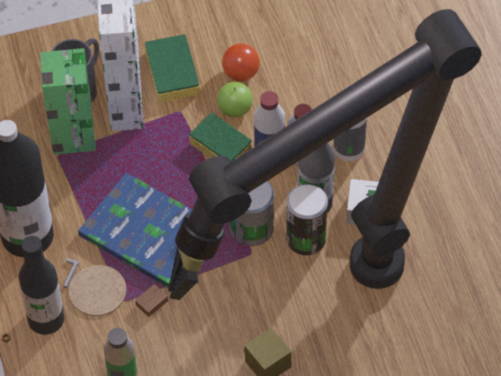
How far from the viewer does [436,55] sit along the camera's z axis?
2771 mm

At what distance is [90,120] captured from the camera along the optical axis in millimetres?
3296

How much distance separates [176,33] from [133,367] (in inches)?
27.58

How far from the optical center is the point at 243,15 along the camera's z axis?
353.3 centimetres

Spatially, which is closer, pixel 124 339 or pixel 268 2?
pixel 124 339

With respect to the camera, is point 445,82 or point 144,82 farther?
point 144,82

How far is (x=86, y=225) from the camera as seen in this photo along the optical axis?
327.0 cm

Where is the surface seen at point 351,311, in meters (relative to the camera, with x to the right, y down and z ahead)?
(0.163, 0.200, 3.197)

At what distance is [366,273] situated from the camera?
319.5cm

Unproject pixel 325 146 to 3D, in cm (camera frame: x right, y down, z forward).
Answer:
(12.0, -6.7, 315.7)

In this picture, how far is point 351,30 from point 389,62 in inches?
27.91

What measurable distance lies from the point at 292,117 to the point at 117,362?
529mm

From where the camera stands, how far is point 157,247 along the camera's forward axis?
10.651 ft

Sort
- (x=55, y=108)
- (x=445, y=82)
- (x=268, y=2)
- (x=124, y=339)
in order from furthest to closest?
(x=268, y=2) > (x=55, y=108) > (x=124, y=339) > (x=445, y=82)

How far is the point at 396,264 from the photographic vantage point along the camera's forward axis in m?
3.20

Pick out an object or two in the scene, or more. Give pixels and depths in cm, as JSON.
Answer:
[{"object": "ball", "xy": [240, 62], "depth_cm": 340.0}, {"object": "hex key", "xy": [71, 272], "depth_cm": 323.3}]

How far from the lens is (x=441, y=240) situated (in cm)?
327.0

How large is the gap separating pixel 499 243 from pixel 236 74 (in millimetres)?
542
